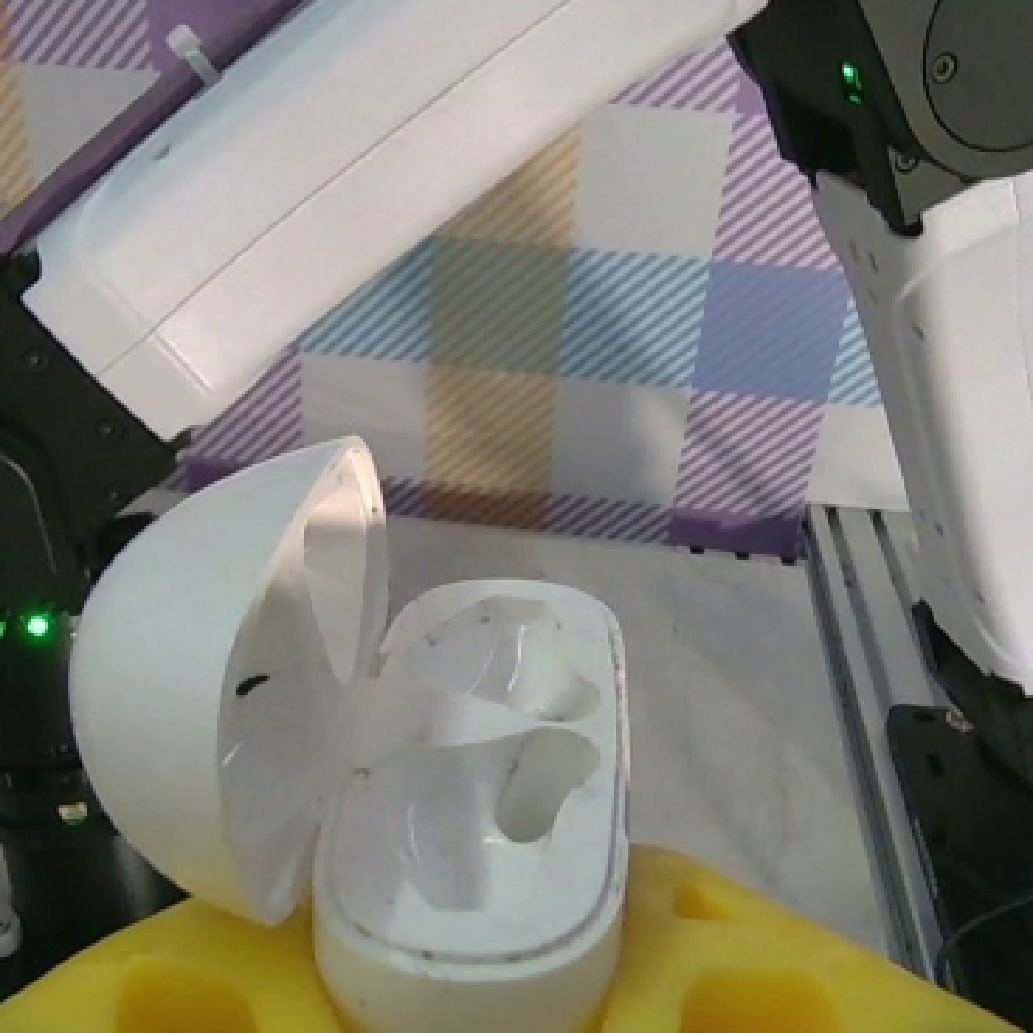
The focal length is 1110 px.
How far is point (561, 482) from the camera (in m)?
0.774
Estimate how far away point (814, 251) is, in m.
0.674
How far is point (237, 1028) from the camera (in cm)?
6.8
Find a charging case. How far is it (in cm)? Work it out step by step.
Pixel: (417, 778)
Edge pixels: (181, 504), (601, 1000)
Apparent size = sqrt((601 - 181)^2 + (1000 - 504)^2) = 650 px
Physical size ≈ 4.3 cm
Depth = focal length * physical size / apparent size = 1110 * 4.3 / 650 = 7.3 cm
